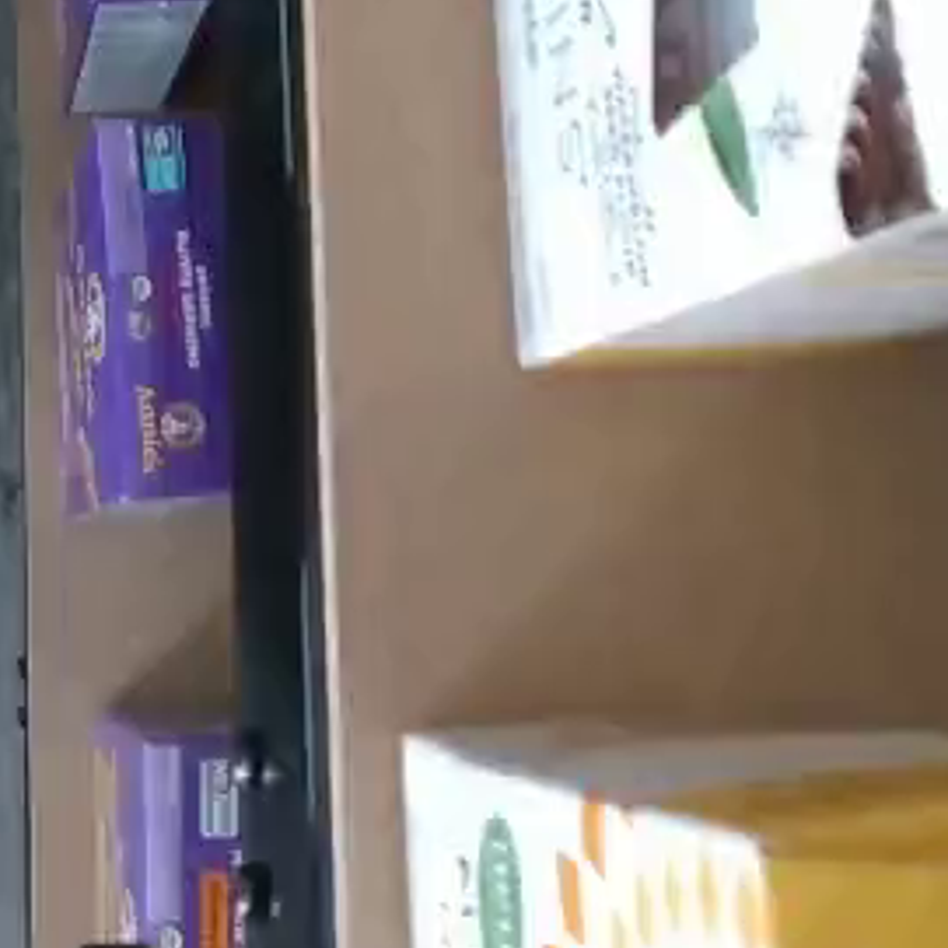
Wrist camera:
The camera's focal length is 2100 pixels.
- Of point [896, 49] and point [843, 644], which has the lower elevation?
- It's point [843, 644].
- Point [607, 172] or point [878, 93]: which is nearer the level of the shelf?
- Point [607, 172] is lower.
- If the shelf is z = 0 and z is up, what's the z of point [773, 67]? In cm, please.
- It's 10.1 centimeters up.
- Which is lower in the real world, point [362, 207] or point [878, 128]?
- Point [362, 207] is lower.
